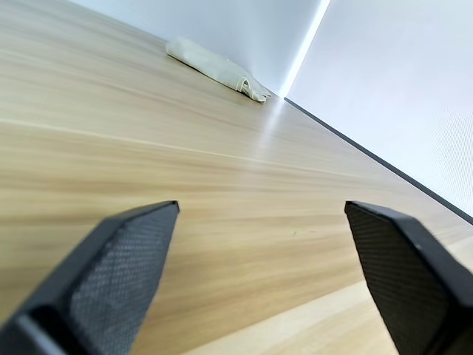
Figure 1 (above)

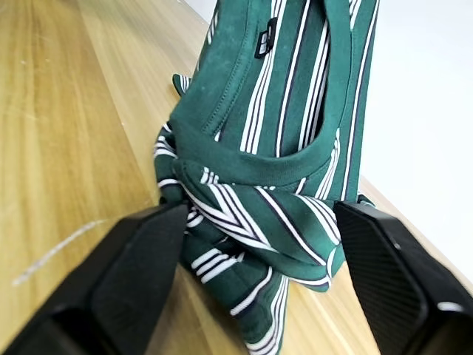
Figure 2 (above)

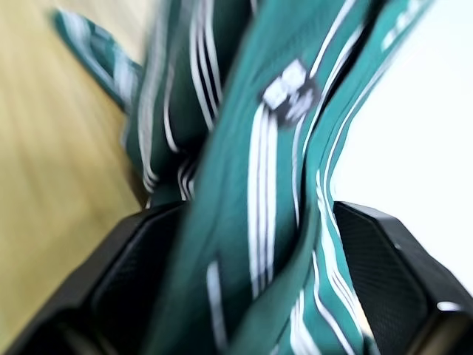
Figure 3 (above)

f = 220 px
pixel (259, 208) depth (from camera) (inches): 3.2
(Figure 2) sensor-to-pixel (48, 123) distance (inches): 5.2
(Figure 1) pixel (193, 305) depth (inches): 4.2
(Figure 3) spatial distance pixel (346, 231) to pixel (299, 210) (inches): 0.8
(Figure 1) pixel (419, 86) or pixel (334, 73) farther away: pixel (334, 73)
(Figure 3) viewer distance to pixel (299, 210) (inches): 3.5
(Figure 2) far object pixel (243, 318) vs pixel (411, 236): pixel (243, 318)
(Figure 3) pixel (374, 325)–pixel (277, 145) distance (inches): 2.6
